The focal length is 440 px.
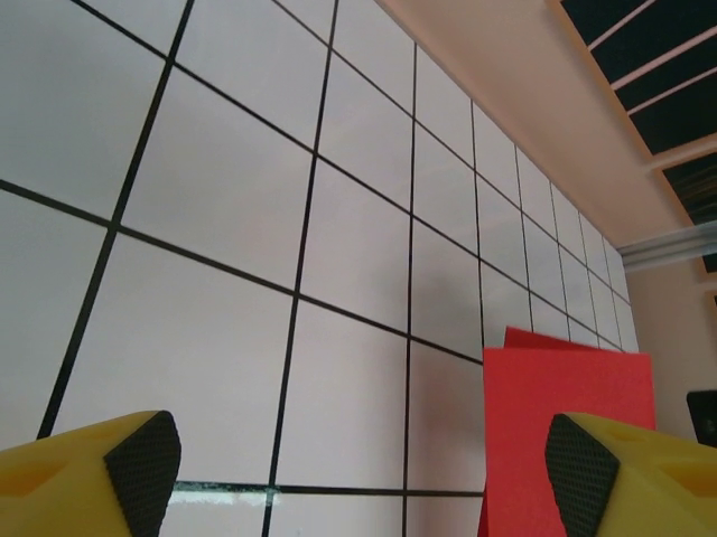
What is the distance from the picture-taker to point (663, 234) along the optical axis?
806 mm

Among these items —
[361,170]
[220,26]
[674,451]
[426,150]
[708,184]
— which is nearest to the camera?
[674,451]

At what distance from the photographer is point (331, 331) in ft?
0.865

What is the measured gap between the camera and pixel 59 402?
0.162m

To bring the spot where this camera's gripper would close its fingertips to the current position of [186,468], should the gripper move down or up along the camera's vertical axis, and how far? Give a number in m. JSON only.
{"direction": "down", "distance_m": 0.050}

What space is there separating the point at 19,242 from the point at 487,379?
226mm

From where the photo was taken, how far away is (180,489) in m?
0.183

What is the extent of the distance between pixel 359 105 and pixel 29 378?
0.903ft

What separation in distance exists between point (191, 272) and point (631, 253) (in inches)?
34.63

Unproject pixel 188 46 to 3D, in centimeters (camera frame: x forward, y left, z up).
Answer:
(24.2, 9.2, 12.4)

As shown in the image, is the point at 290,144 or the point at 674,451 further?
the point at 290,144

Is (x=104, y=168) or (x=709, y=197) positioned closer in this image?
(x=104, y=168)

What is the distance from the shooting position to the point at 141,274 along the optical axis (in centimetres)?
19.4

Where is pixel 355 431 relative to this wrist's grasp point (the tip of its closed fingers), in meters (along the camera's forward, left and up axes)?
(0.164, 0.002, -0.059)

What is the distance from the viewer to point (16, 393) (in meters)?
0.153

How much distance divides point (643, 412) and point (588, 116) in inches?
17.33

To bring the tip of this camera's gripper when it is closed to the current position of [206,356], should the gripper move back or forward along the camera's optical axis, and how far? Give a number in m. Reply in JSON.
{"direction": "forward", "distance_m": 0.112}

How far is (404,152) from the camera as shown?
14.59 inches

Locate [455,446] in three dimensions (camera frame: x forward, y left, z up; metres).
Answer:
(0.320, -0.072, -0.128)

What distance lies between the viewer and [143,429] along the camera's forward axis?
81 mm

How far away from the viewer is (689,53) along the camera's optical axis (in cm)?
47.2

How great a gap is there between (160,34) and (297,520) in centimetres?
26.0

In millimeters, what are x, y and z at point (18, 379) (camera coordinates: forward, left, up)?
(155, 119, -38)

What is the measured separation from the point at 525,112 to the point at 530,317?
0.267 metres

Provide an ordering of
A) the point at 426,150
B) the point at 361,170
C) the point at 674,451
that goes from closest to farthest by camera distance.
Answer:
1. the point at 674,451
2. the point at 361,170
3. the point at 426,150

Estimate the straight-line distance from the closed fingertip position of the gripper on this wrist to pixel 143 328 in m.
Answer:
0.133

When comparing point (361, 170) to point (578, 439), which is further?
point (361, 170)
